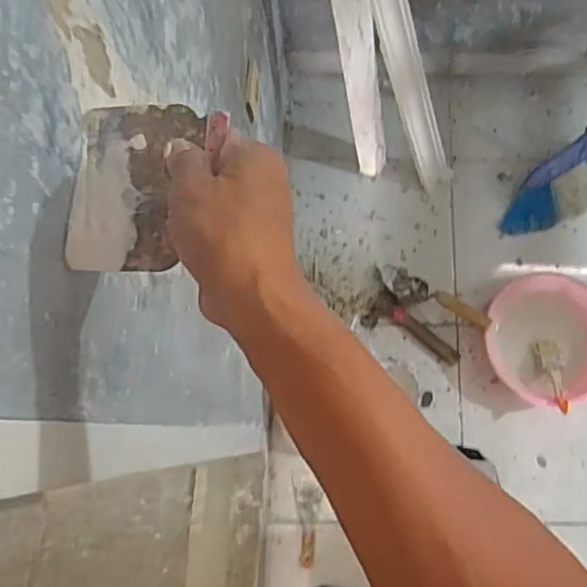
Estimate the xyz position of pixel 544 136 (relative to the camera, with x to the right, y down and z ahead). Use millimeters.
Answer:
(611, -382, 1437)

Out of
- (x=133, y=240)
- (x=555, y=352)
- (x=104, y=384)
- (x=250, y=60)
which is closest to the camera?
(x=133, y=240)

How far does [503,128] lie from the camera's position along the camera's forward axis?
146.7cm

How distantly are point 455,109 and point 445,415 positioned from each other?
0.737 m

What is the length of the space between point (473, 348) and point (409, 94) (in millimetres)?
572

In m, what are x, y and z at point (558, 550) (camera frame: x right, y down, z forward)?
(0.125, 0.119, 0.294)

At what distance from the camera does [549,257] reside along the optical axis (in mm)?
1402

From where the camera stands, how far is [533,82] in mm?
1464

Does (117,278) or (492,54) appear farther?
(492,54)

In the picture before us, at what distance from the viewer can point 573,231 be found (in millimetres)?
1383

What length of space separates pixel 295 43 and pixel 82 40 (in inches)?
44.69

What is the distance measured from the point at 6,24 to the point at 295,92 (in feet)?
4.188

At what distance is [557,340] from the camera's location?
54.18 inches

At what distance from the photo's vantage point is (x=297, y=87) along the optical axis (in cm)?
152.1

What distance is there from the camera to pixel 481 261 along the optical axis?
143.4 cm

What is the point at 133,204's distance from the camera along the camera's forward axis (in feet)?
1.274

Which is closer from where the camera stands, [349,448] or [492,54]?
[349,448]

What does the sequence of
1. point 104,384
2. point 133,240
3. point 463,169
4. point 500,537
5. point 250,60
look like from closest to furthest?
point 500,537 → point 133,240 → point 104,384 → point 250,60 → point 463,169

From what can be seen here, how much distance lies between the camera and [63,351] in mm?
409

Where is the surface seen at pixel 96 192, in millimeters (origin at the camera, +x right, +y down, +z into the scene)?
(-118, -63, 396)

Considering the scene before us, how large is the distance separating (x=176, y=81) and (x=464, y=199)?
3.228ft

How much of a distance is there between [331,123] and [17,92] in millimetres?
1204

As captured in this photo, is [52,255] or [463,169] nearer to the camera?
[52,255]
